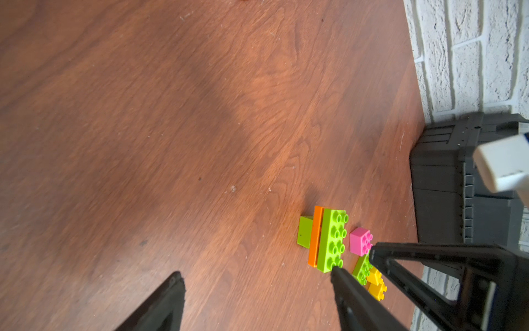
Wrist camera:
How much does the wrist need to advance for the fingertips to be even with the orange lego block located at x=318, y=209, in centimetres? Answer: 10.9 cm along the approach axis.
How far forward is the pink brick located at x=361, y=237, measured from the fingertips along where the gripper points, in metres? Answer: The pink brick located at x=361, y=237 is 0.155 m ahead.
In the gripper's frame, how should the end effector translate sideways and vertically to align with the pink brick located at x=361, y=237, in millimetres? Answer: Move the gripper 159 mm right and 132 mm down.
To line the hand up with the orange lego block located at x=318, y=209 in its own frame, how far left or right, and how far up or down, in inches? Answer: You'd move 2.6 in right and 1.8 in down.
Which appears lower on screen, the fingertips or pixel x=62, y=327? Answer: Pixel x=62, y=327 is lower in the image.
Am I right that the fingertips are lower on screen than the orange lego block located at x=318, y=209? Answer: Yes.
